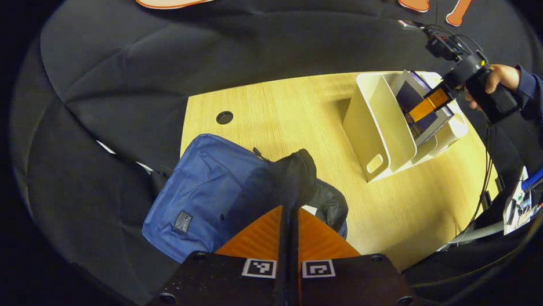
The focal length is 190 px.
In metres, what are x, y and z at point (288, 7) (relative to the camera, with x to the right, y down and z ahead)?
(0.031, -0.395, 0.315)

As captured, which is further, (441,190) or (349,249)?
(441,190)

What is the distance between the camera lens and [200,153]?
0.397 metres

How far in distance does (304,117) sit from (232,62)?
0.998 feet

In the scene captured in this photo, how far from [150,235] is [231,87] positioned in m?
0.617

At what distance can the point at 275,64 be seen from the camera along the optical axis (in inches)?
21.36

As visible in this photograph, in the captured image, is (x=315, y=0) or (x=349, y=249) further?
(x=315, y=0)

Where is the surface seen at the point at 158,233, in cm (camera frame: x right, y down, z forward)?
(-23.6, 19.2, 29.9)

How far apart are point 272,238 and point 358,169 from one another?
43.2cm

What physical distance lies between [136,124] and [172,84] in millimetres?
239

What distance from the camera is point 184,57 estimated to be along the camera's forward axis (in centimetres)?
42.9

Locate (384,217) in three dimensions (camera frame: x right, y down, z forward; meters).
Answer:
(0.286, 0.197, 0.390)

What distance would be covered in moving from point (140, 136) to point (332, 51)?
811 millimetres

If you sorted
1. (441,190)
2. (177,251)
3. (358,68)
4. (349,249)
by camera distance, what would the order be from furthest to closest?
(358,68) → (441,190) → (177,251) → (349,249)

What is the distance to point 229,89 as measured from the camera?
667 millimetres

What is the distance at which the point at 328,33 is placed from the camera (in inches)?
16.36

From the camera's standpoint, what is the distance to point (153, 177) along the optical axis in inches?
30.39

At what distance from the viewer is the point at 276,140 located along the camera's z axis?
0.540 metres

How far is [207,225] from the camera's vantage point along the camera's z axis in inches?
13.04

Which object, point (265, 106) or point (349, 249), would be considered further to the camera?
point (265, 106)

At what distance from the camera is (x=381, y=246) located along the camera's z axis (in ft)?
1.163

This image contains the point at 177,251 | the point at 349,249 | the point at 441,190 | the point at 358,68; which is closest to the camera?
the point at 349,249

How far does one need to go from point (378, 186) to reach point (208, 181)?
1.384ft
